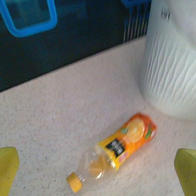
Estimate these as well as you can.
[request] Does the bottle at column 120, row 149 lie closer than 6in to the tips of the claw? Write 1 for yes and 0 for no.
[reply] 0
